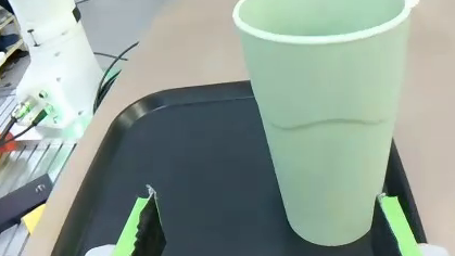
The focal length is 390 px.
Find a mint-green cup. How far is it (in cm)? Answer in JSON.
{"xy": [328, 73], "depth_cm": 16.0}
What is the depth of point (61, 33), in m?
0.597
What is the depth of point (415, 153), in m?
0.309
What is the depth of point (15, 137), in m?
0.583
